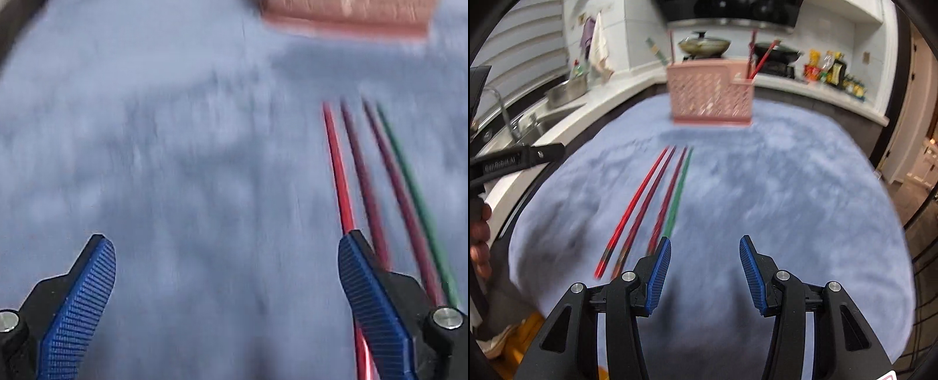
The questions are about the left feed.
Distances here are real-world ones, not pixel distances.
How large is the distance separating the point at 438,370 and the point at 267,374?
136 mm

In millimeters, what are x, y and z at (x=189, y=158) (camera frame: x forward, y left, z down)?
(261, 28, -20)

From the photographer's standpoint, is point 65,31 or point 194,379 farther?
point 65,31

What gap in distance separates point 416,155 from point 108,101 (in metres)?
0.231

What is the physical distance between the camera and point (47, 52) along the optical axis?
32.1cm

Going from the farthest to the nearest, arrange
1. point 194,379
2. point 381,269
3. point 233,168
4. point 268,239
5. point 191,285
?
point 233,168 → point 268,239 → point 191,285 → point 194,379 → point 381,269

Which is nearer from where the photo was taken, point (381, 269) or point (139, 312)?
point (381, 269)

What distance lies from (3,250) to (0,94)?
0.487 feet

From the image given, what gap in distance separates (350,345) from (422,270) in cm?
6.7

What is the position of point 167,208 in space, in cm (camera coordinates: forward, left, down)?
(23.6, 3.8, 1.1)

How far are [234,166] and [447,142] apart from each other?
0.174 m

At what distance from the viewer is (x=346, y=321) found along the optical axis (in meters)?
0.210

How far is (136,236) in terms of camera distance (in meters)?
0.223

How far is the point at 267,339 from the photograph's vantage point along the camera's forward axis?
20.1 cm

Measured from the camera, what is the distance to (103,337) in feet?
0.625

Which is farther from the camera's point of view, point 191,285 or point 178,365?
point 191,285

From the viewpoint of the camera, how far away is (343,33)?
14.78 inches

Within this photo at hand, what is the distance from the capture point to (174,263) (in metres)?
0.217

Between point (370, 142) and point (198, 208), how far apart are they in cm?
13.7

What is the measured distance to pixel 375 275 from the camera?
9.8 centimetres

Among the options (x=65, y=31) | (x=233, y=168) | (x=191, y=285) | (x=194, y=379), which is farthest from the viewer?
(x=65, y=31)

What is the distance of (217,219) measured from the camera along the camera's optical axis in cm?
23.7

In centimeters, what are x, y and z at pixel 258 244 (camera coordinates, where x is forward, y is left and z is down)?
(23.1, -1.4, 3.1)
